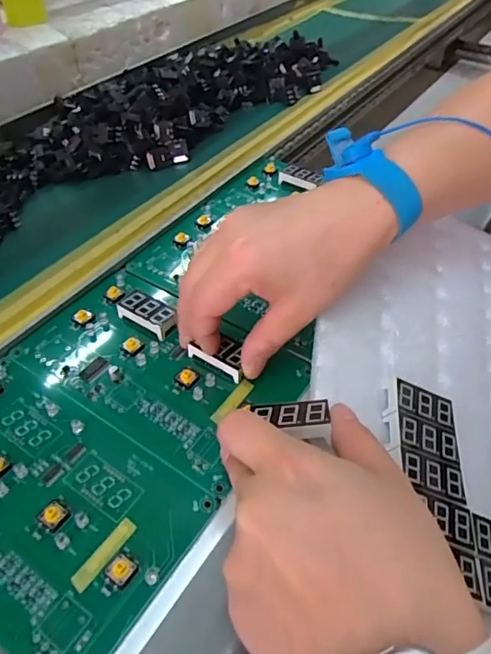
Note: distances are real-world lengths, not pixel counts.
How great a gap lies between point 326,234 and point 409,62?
592 mm

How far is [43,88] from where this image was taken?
54.4 centimetres

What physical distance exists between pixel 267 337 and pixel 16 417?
149mm

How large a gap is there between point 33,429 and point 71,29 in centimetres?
48.6

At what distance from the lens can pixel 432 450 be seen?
0.816 feet

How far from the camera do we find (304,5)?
2.546 ft

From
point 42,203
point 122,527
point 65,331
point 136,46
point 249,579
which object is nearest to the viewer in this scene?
point 249,579

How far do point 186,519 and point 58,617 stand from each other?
0.07 meters

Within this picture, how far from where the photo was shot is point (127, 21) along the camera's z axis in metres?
0.60

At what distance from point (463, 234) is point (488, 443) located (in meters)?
0.15

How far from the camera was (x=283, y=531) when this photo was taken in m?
0.17

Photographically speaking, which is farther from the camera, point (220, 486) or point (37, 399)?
point (37, 399)

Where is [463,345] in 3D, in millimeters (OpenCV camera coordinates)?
(135, 12, 309)

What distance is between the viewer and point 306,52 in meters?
0.58

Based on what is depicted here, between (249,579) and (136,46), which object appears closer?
(249,579)

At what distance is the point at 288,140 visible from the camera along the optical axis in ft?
1.66

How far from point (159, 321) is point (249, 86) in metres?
0.34

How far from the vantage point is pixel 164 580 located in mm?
224

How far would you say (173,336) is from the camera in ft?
1.06

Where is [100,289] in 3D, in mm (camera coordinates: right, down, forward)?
(-102, -26, 352)

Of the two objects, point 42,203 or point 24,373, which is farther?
point 42,203

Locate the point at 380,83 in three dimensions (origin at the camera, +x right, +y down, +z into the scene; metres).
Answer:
(0.176, -0.317, 0.649)

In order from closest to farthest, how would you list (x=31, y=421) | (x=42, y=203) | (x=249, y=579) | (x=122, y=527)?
(x=249, y=579), (x=122, y=527), (x=31, y=421), (x=42, y=203)
